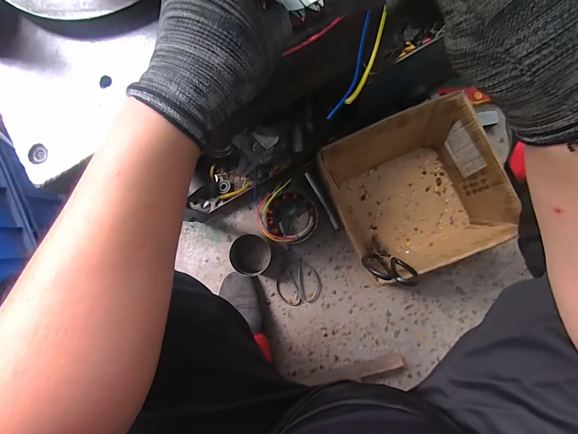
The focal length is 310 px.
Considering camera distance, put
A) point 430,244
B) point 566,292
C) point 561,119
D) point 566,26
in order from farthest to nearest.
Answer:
point 430,244
point 566,292
point 561,119
point 566,26

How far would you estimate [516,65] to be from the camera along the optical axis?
14.4 cm

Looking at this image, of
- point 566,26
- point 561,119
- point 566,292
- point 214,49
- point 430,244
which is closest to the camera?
point 566,26

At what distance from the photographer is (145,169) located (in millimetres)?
190

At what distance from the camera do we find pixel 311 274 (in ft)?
2.36

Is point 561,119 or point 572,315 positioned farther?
point 572,315

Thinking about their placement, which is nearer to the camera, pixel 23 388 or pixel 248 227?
pixel 23 388

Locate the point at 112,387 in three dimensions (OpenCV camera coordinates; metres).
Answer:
(-0.113, 0.109, 0.197)

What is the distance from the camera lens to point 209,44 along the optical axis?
193 mm

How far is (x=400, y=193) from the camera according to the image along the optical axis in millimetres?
710

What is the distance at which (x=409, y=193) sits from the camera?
70.7 cm

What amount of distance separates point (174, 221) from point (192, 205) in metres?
0.53

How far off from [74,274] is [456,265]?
720mm

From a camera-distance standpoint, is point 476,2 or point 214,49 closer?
point 476,2

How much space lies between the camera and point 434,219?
0.70m

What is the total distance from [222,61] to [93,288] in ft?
0.53

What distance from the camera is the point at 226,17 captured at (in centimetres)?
19.1

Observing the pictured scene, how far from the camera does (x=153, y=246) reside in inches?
8.21

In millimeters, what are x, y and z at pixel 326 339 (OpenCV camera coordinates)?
(86, 283, 709)

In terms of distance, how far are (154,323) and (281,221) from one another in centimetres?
52.3

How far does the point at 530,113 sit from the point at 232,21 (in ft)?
0.59

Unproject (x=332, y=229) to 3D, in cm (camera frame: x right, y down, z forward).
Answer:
(10.2, 3.0, 72.4)
